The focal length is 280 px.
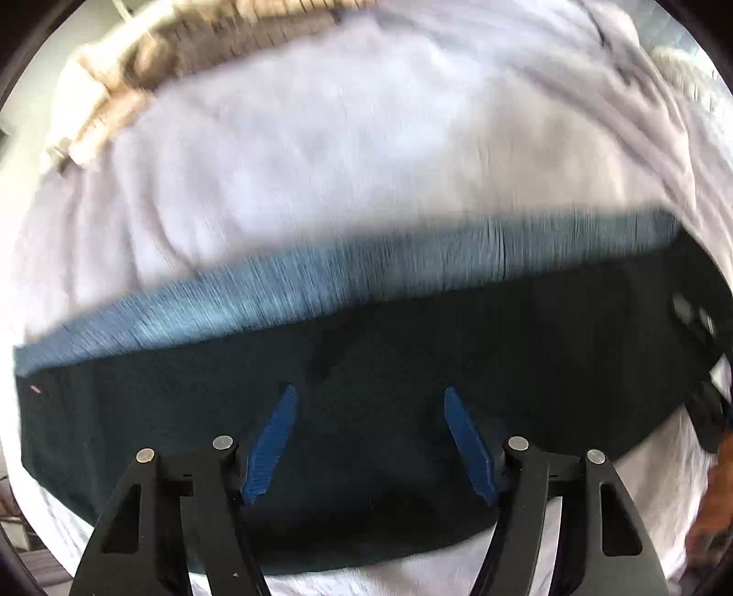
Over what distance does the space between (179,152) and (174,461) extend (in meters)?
0.271

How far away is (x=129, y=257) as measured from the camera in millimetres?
168

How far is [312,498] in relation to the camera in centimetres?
12.4

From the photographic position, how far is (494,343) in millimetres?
140

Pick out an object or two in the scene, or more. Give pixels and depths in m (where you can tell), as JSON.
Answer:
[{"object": "lighter blue lining band", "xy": [320, 279]}, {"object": "pale lilac plush blanket", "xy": [320, 160], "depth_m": 0.174}]

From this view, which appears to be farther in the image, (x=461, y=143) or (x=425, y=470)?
(x=461, y=143)

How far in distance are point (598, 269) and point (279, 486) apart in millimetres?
244

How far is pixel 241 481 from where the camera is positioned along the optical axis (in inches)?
2.41

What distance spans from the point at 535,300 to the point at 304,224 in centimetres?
14.4

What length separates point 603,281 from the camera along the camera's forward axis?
14.4cm

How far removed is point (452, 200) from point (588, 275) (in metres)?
0.106

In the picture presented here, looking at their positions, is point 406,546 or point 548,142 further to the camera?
point 548,142

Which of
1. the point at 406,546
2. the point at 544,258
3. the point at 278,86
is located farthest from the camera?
the point at 278,86

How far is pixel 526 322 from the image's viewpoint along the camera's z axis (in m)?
0.142

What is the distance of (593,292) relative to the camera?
142mm

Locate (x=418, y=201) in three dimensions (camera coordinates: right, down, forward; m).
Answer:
(0.032, -0.068, 0.162)

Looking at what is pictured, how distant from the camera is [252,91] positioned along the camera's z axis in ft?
0.713

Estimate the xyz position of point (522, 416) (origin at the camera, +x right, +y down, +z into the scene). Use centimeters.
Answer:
(8.3, 5.5, 12.6)
